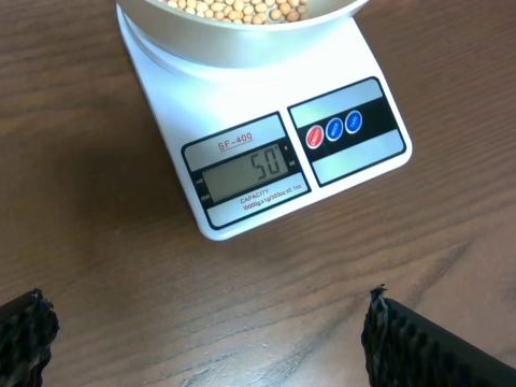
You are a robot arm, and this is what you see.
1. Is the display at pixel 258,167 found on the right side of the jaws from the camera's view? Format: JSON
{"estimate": true}
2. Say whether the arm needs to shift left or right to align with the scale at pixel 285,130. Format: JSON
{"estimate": "right"}
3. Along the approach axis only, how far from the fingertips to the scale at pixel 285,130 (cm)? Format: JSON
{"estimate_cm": 14.5}
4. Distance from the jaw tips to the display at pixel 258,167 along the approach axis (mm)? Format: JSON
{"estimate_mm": 131}
